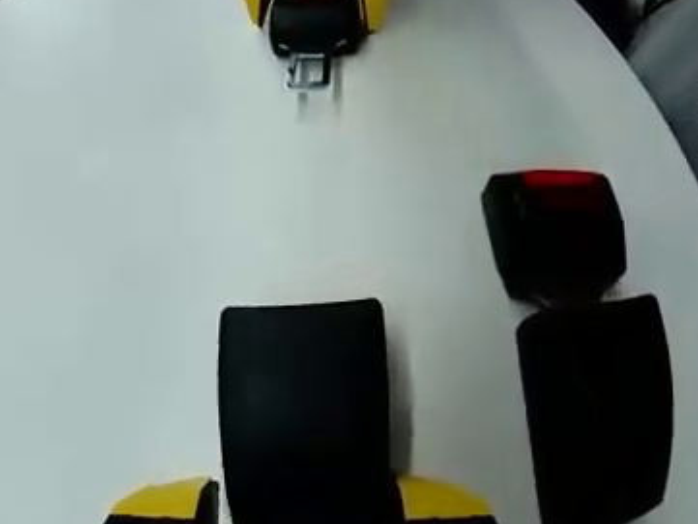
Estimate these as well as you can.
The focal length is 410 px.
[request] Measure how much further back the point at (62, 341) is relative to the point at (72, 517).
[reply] 3.3 cm
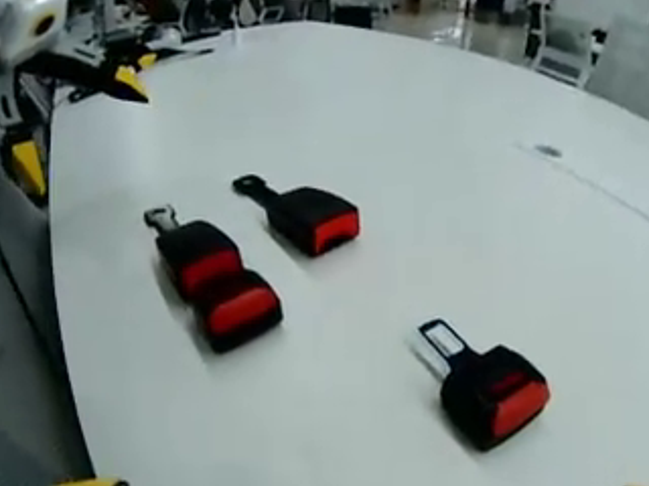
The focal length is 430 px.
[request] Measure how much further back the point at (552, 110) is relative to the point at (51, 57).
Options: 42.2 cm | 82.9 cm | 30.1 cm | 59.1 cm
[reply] 42.2 cm
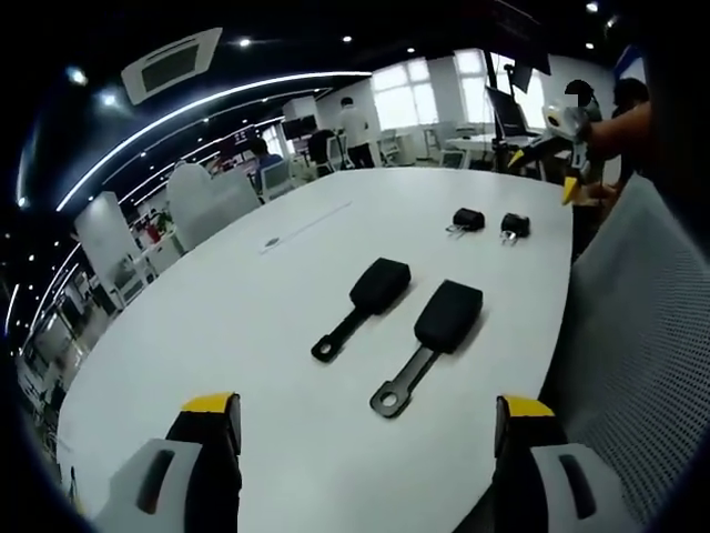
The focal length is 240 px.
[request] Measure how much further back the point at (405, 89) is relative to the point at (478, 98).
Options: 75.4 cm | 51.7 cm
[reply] 75.4 cm
